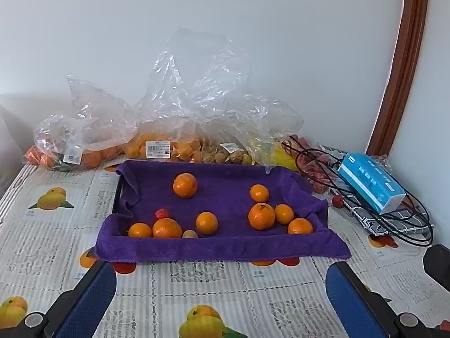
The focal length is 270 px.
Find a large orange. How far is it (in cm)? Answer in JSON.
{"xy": [260, 217], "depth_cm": 41.8}
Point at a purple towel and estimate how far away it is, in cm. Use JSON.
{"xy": [224, 185], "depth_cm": 52.6}
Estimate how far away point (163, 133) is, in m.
0.538
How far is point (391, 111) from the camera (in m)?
0.677
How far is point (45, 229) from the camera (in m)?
0.356
